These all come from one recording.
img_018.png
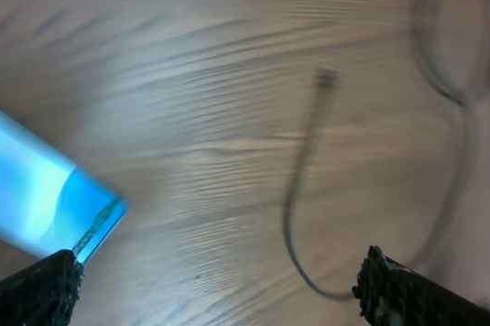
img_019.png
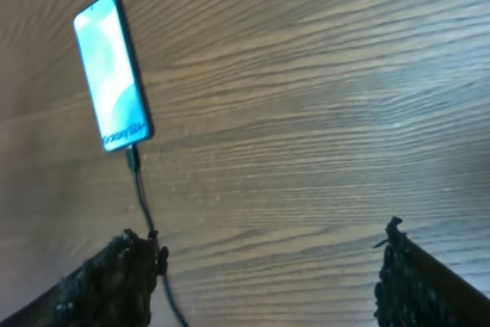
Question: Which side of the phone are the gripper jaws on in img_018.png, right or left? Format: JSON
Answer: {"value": "right"}

